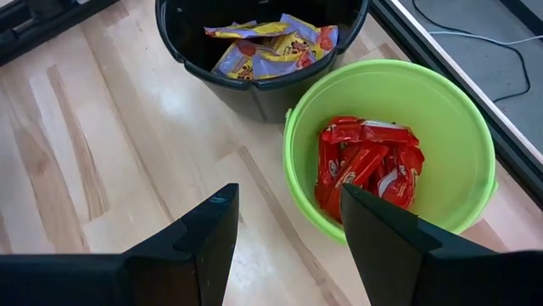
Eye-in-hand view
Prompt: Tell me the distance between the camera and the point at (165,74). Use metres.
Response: 0.371 m.

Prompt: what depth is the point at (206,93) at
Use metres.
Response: 0.358 m.

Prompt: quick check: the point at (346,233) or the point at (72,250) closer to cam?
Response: The point at (346,233).

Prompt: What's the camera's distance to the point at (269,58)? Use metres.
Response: 0.296 m.

